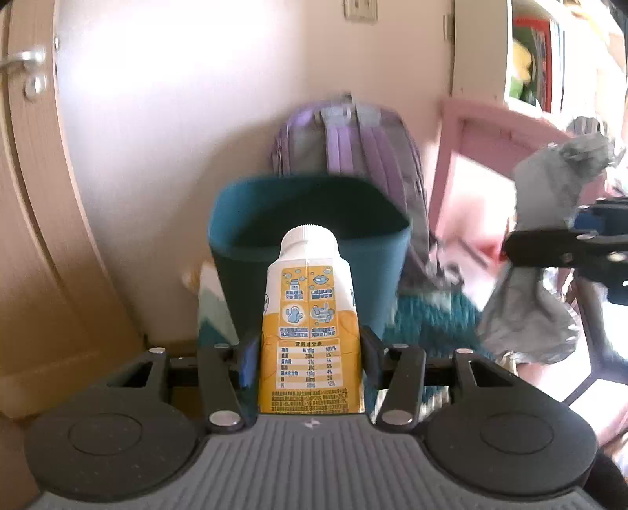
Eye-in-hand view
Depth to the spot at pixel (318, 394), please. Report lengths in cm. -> 9.7 cm
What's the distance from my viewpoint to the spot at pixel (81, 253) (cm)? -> 50.7 cm
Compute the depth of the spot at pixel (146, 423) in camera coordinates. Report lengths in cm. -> 5.1 cm
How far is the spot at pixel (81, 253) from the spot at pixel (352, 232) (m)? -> 0.587 m
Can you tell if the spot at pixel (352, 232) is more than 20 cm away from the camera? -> yes
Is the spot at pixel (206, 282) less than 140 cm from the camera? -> yes
